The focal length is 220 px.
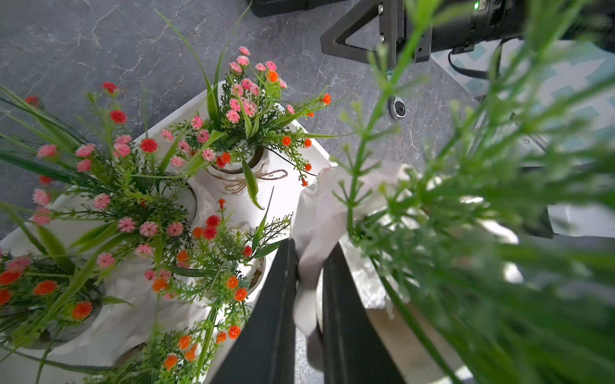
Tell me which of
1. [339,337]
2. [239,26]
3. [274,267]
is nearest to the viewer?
[339,337]

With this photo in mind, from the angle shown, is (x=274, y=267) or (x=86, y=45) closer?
(x=274, y=267)

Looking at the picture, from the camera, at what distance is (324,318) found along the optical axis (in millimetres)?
69

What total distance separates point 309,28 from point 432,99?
0.34 meters

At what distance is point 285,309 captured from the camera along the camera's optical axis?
0.06 metres

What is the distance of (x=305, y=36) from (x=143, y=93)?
0.33 m

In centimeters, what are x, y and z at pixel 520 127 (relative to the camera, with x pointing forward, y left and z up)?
(10.0, -9.9, 2.6)

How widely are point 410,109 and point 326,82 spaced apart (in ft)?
0.68

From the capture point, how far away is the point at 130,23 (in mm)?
356

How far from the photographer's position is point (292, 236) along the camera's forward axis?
0.10 meters

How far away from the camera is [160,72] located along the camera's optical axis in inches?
13.54

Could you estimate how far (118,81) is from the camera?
0.32 metres

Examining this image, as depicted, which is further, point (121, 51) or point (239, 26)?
point (239, 26)

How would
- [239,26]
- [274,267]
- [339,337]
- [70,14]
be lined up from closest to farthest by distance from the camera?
[339,337] → [274,267] → [70,14] → [239,26]

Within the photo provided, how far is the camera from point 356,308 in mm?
63

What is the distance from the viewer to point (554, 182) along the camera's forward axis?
78mm

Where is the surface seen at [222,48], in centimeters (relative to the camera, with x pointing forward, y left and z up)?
(39.4, 15.5, 23.9)

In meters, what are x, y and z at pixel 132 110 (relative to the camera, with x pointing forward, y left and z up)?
(0.309, 0.252, 0.103)

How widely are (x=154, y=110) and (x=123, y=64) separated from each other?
0.09 meters

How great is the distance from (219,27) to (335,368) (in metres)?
0.51

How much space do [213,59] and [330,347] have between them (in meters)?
0.45

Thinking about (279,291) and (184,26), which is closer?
(279,291)

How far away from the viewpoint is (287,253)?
83 millimetres
